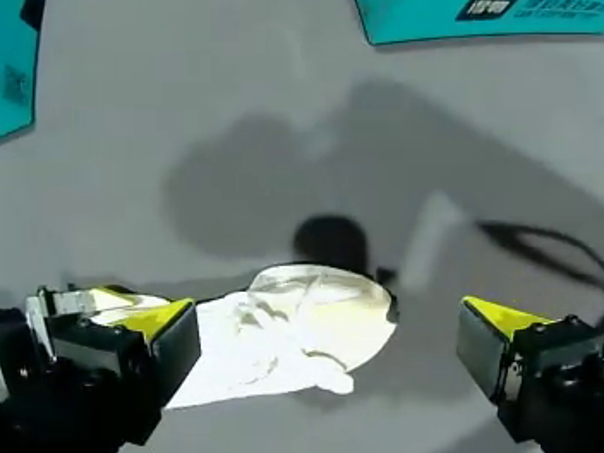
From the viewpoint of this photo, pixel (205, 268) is three hundred thirty-six millimetres away.
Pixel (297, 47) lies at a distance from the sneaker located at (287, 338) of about two hundred sixty-eight millimetres.
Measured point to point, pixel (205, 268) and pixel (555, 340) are three hundred five millimetres apart.
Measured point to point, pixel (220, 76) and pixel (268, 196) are one hundred twenty-nine millimetres apart.
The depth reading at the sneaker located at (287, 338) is two hundred fifty-eight millimetres.
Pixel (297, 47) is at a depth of three hundred twenty-nine millimetres.
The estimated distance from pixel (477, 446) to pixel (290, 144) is four hundred two millimetres.
